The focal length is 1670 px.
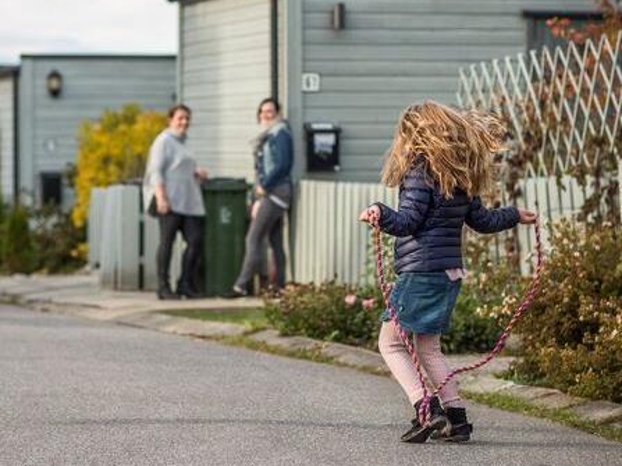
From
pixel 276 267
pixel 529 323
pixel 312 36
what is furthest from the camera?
pixel 312 36

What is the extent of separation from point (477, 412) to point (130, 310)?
759 cm

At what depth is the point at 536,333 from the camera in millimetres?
9569

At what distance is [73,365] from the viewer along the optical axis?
10.7m

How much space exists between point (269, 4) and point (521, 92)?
5.00 metres

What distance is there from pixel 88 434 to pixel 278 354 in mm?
3998

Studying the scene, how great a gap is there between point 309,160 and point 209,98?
275cm

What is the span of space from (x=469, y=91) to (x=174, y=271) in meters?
4.35

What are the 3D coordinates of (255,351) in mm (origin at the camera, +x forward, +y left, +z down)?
(11794, 394, 838)

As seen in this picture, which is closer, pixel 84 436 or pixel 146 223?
pixel 84 436

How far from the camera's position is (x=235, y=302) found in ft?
53.0

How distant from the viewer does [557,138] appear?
13836mm

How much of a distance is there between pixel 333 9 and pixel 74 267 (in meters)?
6.61

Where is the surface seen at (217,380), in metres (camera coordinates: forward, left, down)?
(9.85, 0.55, 0.87)

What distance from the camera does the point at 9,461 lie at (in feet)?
22.6

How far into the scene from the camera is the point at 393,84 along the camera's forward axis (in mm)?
20017

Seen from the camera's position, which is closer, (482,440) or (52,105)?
(482,440)

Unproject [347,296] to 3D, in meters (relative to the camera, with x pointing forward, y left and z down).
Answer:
(11.73, -0.25, 0.45)

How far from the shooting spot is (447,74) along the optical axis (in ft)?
66.6

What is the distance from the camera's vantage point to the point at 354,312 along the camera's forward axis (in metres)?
11.9

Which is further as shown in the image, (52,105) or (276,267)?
(52,105)

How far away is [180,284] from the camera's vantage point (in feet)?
55.6

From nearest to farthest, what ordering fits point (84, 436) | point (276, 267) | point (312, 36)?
point (84, 436) < point (276, 267) < point (312, 36)
